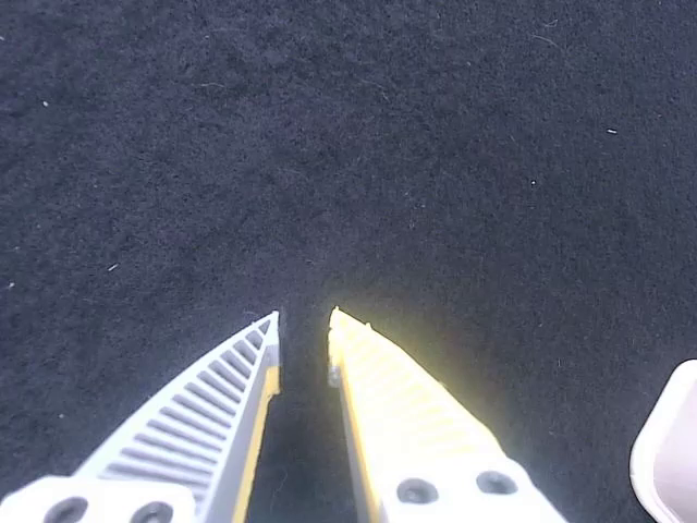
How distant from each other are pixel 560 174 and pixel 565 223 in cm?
2.2

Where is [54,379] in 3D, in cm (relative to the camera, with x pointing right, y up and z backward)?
(-7.9, -3.5, -14.0)

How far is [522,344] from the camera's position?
19.3 centimetres

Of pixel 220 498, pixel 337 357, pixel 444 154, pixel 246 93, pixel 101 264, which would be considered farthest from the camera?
pixel 444 154

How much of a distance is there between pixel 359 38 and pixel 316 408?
13.8 centimetres

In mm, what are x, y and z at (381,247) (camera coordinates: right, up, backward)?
(17, 3, -180)

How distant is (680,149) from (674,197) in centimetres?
2.7

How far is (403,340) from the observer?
0.577 ft

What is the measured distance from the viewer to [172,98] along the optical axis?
16.5cm

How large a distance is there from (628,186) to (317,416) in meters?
0.18

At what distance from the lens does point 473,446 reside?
87mm

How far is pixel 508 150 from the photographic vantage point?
0.681 ft

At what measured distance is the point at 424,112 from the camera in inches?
7.76

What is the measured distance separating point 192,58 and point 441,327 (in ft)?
0.42

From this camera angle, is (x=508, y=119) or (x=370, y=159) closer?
(x=370, y=159)

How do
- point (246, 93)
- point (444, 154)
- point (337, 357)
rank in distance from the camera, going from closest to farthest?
point (337, 357)
point (246, 93)
point (444, 154)

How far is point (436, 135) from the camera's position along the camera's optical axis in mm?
197

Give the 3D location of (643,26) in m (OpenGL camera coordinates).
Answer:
(0.156, 0.116, -0.251)

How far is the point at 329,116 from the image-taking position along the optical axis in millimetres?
183

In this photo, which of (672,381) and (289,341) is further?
(672,381)

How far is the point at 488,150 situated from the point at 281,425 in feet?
0.44

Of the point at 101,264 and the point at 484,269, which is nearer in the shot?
the point at 101,264

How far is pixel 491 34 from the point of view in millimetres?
216
